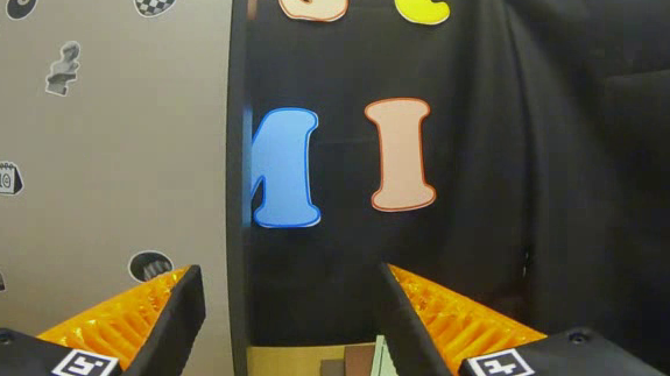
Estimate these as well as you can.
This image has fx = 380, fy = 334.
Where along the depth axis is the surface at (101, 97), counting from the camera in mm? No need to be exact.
approximately 315 millimeters
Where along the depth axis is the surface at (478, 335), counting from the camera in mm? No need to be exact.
approximately 101 millimeters
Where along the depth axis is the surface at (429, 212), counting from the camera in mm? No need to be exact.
approximately 948 millimeters
